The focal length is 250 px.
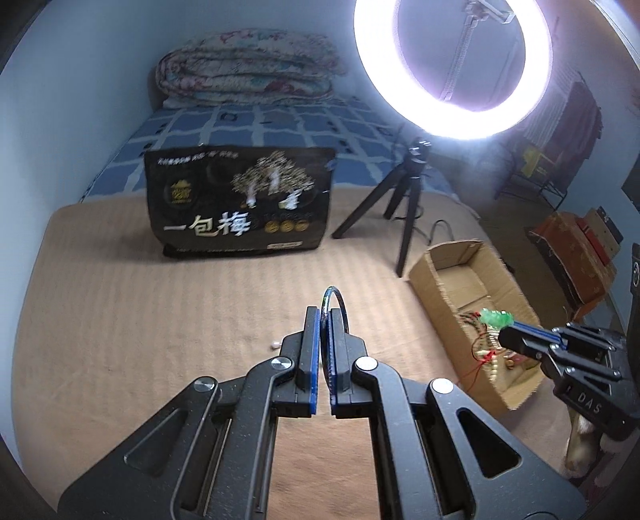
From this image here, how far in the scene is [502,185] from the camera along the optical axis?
139.7 cm

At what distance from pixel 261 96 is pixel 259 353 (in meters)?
0.912

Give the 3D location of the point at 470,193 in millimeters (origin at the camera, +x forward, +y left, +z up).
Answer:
(1396, -992, 391)

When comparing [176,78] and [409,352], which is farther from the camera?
[176,78]

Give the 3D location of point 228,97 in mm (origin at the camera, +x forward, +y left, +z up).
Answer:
(751, 352, 587)

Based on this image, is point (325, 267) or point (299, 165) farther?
point (325, 267)

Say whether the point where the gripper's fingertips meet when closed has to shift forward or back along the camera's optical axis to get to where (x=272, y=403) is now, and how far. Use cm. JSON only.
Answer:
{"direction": "back", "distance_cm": 6.6}

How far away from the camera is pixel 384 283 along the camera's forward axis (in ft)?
1.159

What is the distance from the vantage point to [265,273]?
324mm

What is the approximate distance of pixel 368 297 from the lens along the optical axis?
13.03 inches

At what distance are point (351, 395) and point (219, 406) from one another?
0.139 ft

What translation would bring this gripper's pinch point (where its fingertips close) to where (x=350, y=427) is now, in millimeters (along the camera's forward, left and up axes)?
(82, -31, -151)

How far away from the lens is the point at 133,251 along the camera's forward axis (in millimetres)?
290

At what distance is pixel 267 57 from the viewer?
671mm

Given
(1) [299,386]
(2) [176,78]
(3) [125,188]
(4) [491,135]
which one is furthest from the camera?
(2) [176,78]

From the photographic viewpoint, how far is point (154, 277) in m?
0.277

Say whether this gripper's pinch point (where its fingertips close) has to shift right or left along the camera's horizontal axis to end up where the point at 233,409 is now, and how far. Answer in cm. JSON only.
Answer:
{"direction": "left", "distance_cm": 2.7}

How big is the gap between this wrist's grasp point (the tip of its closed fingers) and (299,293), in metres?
0.187

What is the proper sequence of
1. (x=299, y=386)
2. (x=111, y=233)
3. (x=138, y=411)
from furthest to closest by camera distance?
(x=111, y=233)
(x=138, y=411)
(x=299, y=386)

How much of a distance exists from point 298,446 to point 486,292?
15.37 inches

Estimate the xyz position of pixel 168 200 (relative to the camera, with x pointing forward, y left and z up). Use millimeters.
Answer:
(248, 181, 62)

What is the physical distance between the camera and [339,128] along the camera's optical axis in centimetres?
76.5

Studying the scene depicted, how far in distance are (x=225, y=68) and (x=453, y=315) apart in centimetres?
98.5

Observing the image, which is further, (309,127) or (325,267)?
(309,127)

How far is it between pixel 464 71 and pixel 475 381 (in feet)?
1.213

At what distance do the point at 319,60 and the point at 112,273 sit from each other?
91.3cm

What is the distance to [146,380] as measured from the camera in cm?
19.3
